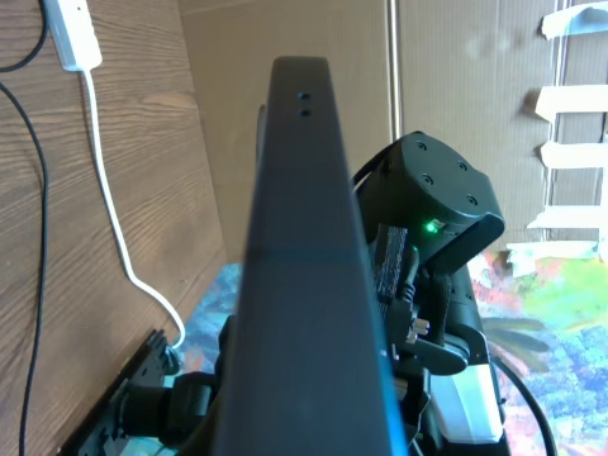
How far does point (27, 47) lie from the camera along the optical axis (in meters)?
0.44

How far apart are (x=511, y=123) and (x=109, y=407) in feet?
2.96

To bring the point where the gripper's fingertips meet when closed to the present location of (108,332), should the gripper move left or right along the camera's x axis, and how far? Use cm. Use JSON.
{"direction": "left", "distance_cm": 26.2}

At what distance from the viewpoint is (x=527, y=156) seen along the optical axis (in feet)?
3.00

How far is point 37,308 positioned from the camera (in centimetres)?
42.7

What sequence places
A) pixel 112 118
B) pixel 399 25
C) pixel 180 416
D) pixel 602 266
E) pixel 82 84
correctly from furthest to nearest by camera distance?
1. pixel 602 266
2. pixel 399 25
3. pixel 112 118
4. pixel 82 84
5. pixel 180 416

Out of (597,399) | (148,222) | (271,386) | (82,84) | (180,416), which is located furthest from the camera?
(597,399)

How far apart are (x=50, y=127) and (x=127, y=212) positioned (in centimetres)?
18.1

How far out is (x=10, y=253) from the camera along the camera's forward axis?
39.8cm

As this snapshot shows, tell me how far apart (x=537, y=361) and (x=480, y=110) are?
653mm

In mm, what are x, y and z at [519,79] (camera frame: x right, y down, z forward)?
(431, -299, 865)

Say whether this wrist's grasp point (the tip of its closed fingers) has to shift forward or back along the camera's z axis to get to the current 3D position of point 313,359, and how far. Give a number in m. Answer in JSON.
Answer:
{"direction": "back", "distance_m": 0.046}

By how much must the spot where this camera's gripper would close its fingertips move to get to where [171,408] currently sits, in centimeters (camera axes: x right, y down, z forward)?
(-15.0, 18.4, 38.7)

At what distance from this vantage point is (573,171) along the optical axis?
915mm

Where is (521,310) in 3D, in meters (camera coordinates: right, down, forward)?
(0.523, 0.202, 1.046)

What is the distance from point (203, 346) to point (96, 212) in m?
0.68

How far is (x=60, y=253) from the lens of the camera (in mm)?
467

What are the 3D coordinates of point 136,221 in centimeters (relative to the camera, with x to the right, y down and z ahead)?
(-27.0, -1.1, 63.8)

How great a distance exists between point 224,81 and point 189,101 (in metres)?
0.09

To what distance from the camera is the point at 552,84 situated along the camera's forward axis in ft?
2.83

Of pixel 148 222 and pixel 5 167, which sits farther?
pixel 148 222

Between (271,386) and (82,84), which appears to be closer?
(271,386)

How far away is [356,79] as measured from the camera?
35.11 inches

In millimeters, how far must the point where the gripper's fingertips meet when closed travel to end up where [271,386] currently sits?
52

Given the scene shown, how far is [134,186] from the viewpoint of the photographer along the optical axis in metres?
0.64

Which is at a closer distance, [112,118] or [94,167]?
[94,167]

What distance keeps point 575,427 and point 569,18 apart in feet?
3.27
